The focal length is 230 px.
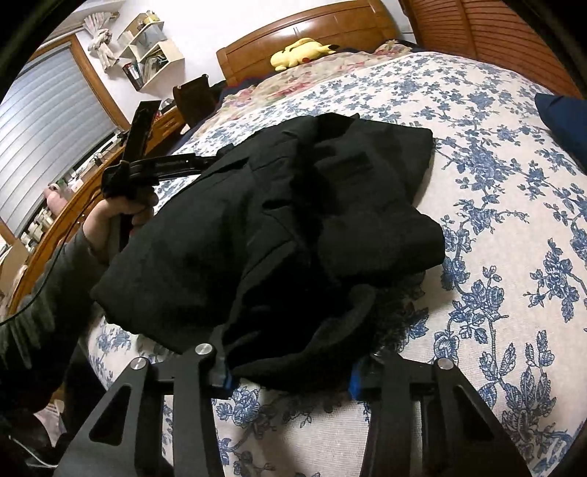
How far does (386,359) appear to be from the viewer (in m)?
0.07

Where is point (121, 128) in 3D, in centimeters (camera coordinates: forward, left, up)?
(140.0, 158.0, 113.5)

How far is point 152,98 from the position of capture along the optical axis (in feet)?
5.40

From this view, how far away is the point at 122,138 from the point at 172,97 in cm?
82.8

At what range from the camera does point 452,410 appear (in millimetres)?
42

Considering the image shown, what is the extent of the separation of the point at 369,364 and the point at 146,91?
9.142 ft

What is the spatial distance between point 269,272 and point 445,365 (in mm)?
82

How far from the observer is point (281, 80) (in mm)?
1068

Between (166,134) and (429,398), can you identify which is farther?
(166,134)

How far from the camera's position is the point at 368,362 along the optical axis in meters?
0.07

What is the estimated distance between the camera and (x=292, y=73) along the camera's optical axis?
42.94 inches

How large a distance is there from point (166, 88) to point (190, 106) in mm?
1057

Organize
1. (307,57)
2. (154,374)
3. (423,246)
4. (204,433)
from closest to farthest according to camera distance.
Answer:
(204,433) < (154,374) < (423,246) < (307,57)

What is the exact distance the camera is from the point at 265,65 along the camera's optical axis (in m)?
1.37

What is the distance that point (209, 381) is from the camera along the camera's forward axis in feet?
0.21

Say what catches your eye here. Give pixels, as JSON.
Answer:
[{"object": "black coat", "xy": [279, 220]}]

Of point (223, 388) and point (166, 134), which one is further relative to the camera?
point (166, 134)

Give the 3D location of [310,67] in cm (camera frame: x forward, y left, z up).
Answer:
(99.9, -10.9, 107.9)
